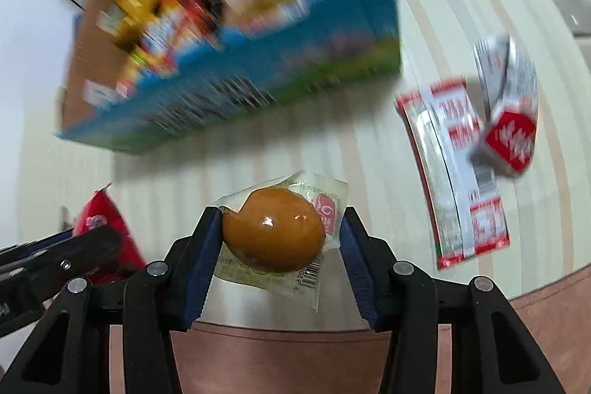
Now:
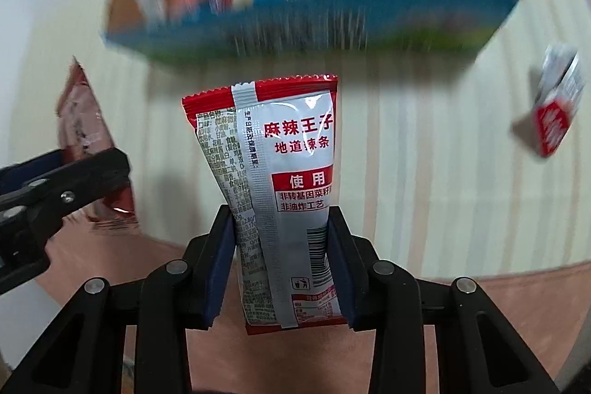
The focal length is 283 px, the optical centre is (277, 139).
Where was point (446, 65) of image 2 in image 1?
[367, 95]
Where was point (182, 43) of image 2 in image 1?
[118, 131]
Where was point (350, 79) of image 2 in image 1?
[271, 134]
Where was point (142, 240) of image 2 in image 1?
hidden
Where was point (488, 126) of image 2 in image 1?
[429, 146]
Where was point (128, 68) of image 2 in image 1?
[99, 157]
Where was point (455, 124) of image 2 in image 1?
[387, 155]
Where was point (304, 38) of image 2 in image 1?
[212, 106]
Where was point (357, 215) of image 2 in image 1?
hidden
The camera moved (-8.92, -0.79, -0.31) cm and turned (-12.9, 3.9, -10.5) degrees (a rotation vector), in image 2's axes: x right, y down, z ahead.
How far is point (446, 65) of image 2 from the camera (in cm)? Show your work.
Match in image 1: (367, 95)
Lens distortion: too large to triangulate
Depth: about 22.9 cm
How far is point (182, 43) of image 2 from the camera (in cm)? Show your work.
Match in image 1: (118, 131)
Lens distortion: too large to triangulate
Depth: about 25.4 cm
